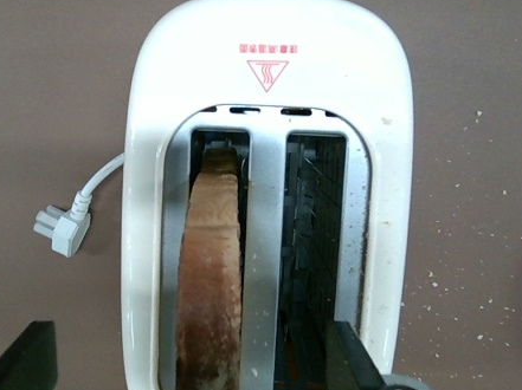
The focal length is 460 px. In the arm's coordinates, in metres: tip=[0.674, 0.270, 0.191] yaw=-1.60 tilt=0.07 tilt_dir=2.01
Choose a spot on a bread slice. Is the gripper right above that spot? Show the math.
Bread slice: pixel (208, 326)
Going straight down, the gripper lands at: (192, 330)
Gap right in the image ≈ 0.010 m
Gap up in the image ≈ 0.020 m
Image right, in the arm's axes = (cos(yaw), sin(yaw)) = (cos(-1.60), sin(-1.60)) = (-0.029, -1.000)
Image up, in the arm's axes = (-sin(yaw), cos(yaw)) = (1.000, -0.029)
Move = gap right × image right + gap up × image up = 0.010 × (-0.029, -1.000) + 0.020 × (1.000, -0.029) = (0.020, -0.011) m
Target = tip + move = (0.674, 0.270) + (0.020, -0.011) = (0.694, 0.259) m
Distance to move = √(0.020² + (-0.011)²) = 0.023 m
Lined up (within 0.02 m)? 0.023 ≥ 0.02, so no
